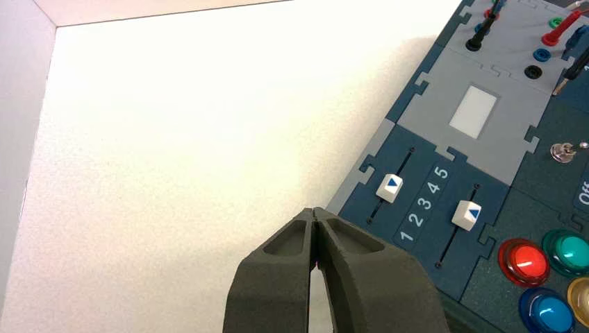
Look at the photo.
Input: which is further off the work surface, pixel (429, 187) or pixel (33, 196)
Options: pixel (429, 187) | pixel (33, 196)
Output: pixel (429, 187)
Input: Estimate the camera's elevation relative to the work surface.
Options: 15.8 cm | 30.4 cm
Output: 30.4 cm
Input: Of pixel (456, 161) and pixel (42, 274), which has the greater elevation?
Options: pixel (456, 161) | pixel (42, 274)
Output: pixel (456, 161)
